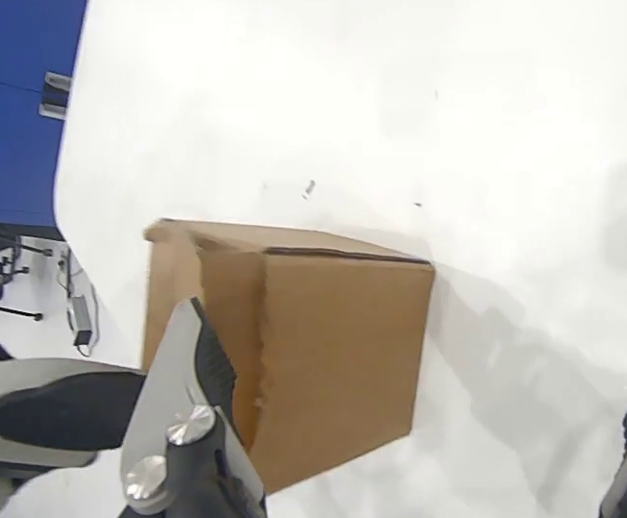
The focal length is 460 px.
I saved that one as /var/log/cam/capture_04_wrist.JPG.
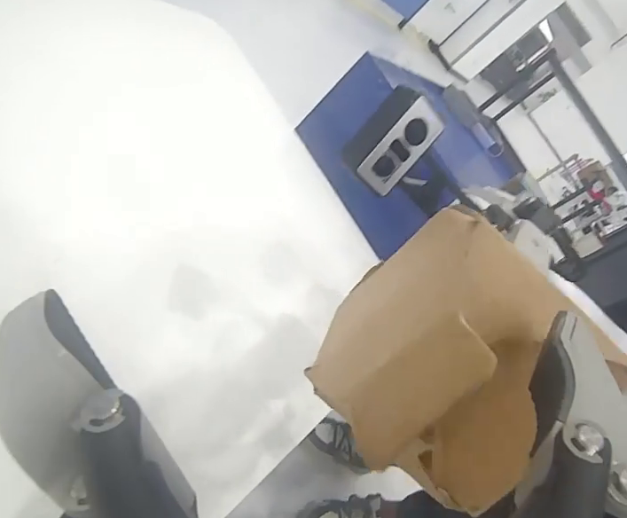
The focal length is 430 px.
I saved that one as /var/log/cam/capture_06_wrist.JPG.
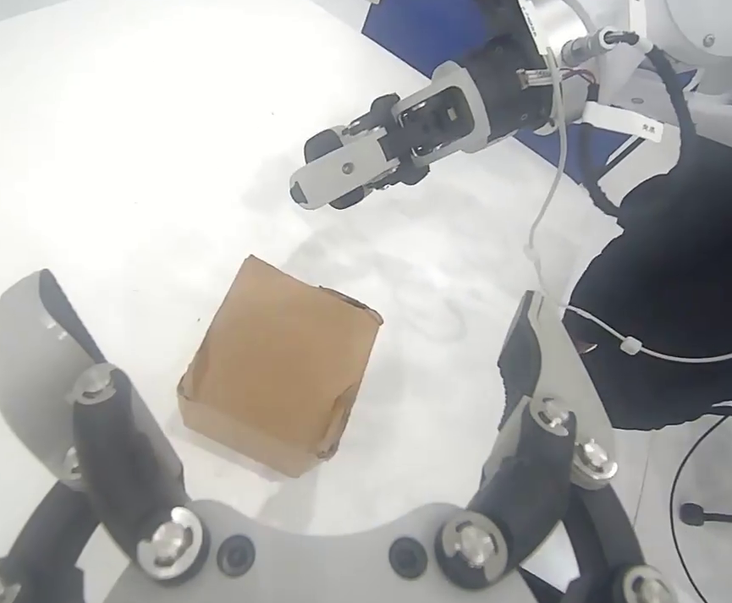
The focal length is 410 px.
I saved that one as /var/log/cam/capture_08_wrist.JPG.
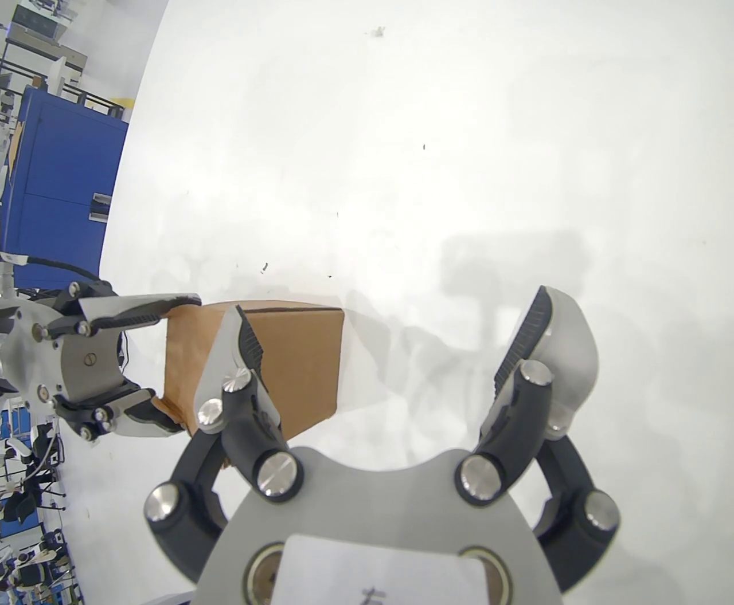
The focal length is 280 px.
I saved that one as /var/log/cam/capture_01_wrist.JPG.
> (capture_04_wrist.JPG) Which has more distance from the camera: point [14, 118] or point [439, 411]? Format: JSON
{"estimate": "point [14, 118]"}
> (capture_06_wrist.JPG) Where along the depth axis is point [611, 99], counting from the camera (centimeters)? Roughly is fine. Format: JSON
{"estimate_cm": 571}
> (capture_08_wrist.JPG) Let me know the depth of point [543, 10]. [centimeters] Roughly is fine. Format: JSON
{"estimate_cm": 21}
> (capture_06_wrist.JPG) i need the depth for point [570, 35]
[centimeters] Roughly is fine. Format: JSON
{"estimate_cm": 581}
